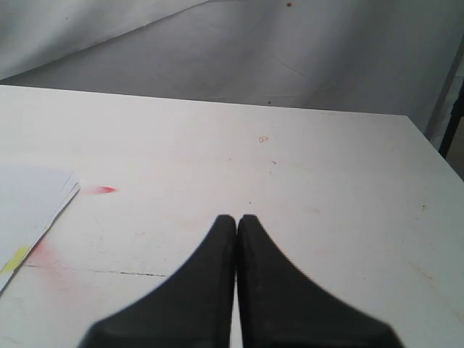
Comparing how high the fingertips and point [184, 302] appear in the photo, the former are higher.
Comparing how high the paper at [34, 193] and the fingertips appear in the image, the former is higher.
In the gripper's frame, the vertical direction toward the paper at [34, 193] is down.
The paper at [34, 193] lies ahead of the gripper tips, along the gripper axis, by 275 millimeters.
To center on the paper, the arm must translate left.
